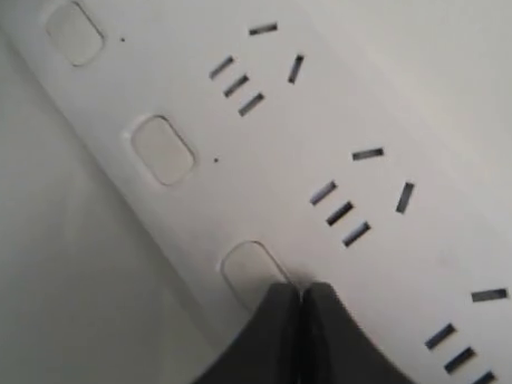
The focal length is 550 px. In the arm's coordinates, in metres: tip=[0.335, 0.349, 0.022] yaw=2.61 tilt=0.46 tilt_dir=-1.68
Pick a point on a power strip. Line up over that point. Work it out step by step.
Power strip: pixel (306, 184)
Going straight down, the gripper lands at: (319, 327)
Error right in the picture ≈ -0.001 m
Error up in the picture ≈ 0.038 m
Picture right, in the arm's axes = (cos(yaw), sin(yaw)) = (cos(2.61), sin(2.61)) = (-0.862, 0.507)
Picture up, in the arm's axes = (-sin(yaw), cos(yaw)) = (-0.507, -0.862)
Move = error right × picture right + error up × picture up = -0.001 × (-0.862, 0.507) + 0.038 × (-0.507, -0.862) = (-0.018, -0.033) m
New position = tip + move = (0.335, 0.349) + (-0.018, -0.033) = (0.317, 0.316) m
Distance to move = √((-0.018)² + (-0.033)²) = 0.038 m
Already lined up (within 0.02 m)? 0.038 ≥ 0.02, so no
